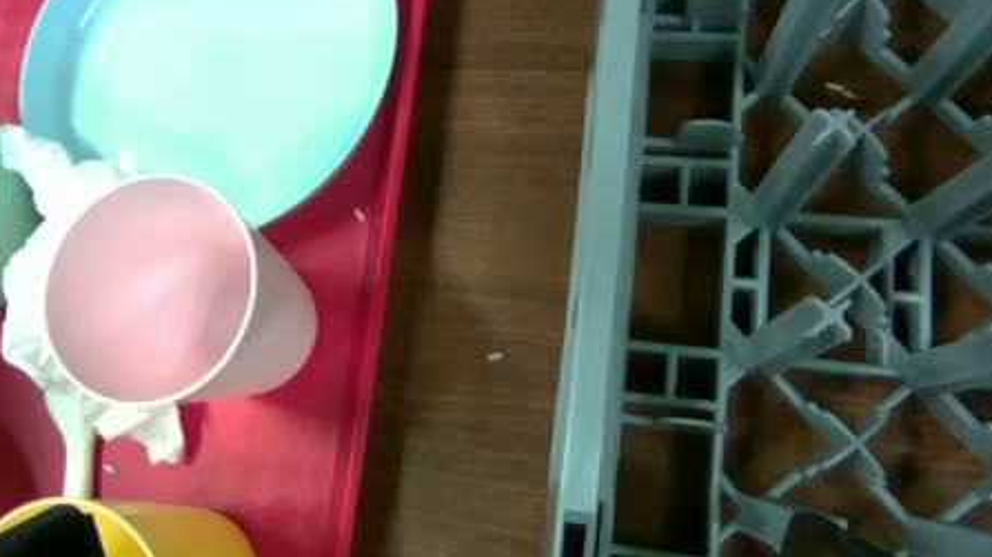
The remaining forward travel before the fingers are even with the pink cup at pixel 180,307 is 192 millimetres.
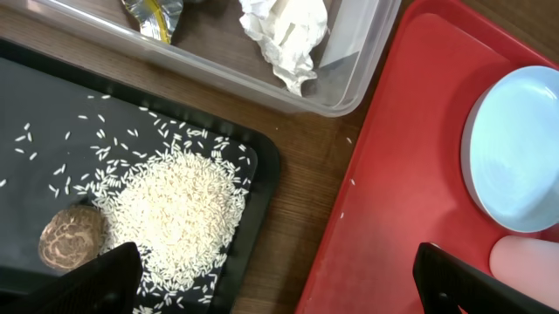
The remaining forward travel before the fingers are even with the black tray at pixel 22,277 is 79 millimetres.
